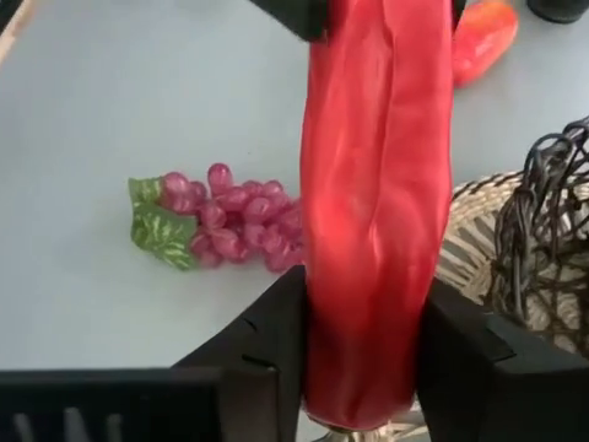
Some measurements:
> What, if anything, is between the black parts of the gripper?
A long, shiny red object is between the black parts of the gripper.
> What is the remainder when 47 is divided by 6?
The remainder is 5
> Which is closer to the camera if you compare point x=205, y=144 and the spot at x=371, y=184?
The spot at x=371, y=184.
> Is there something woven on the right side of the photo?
Yes, there is something woven on the right side.
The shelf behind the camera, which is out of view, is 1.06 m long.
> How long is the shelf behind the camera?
1.06 m
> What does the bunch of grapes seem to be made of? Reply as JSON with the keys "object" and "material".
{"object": "bunch of grapes", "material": "plastic"}
